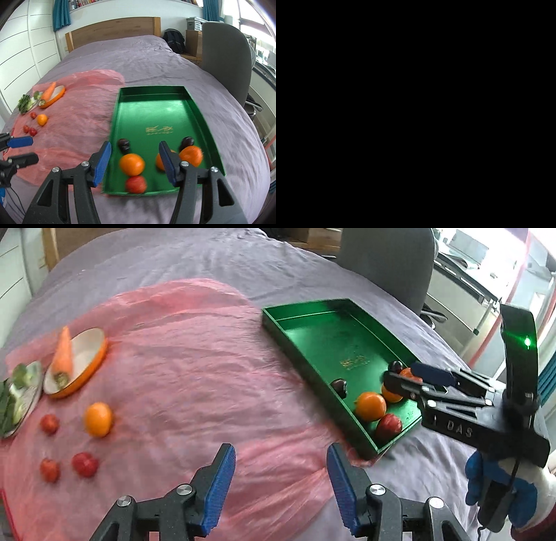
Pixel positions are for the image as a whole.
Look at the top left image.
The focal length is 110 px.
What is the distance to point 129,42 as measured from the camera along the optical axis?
3.402 feet

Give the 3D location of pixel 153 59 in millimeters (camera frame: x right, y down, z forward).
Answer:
(129, -391, 661)

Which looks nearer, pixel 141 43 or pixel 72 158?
pixel 72 158

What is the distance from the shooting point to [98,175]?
71 mm

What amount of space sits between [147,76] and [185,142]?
345 millimetres

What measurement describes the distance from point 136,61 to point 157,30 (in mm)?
1126

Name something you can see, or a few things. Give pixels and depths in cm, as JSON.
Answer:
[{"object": "apple", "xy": [136, 184], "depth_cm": 13.7}]

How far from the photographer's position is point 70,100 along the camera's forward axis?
0.34 meters

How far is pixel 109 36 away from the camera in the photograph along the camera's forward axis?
1254mm

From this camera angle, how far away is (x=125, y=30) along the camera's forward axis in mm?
1205

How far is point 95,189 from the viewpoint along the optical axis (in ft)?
0.48

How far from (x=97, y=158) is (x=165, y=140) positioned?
168mm

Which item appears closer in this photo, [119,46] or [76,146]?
[76,146]

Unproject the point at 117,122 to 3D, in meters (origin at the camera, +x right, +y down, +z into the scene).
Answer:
(-0.043, 0.019, 0.264)

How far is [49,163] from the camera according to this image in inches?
6.75

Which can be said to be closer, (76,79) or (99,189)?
(99,189)

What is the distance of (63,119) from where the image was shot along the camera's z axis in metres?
0.27

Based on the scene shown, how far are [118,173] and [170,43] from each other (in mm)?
1604
